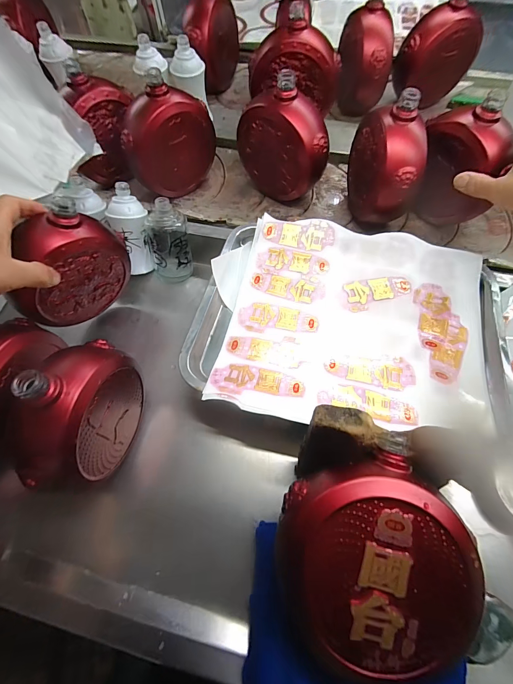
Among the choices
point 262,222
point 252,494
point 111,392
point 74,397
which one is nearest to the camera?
point 74,397

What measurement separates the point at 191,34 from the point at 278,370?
2.091ft

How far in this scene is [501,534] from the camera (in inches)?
12.18

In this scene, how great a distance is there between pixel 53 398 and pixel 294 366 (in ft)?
0.74

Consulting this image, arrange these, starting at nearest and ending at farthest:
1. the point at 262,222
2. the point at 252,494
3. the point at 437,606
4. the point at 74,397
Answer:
the point at 437,606 < the point at 74,397 < the point at 252,494 < the point at 262,222

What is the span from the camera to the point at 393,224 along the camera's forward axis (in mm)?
491

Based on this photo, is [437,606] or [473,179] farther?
[473,179]

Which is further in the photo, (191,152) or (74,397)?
(191,152)

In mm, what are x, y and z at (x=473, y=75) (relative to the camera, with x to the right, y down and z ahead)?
(470, -577, 678)

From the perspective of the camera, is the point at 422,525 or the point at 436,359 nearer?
the point at 422,525

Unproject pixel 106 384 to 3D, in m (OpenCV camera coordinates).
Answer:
(-0.137, 0.039, 0.287)

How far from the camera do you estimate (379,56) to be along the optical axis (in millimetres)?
510

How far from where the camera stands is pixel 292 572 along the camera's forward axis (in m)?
0.22

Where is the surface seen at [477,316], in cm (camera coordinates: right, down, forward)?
(26.7, -3.1, 38.0)

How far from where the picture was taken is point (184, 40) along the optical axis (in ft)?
1.61

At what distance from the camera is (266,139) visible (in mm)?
435

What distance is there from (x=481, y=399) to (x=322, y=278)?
0.725ft

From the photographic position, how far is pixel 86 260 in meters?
0.35

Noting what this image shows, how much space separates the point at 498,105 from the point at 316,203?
0.24 metres

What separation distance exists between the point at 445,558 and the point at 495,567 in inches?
6.63

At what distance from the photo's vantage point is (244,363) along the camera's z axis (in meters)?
0.34

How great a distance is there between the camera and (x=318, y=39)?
451mm

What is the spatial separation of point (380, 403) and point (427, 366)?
0.259ft
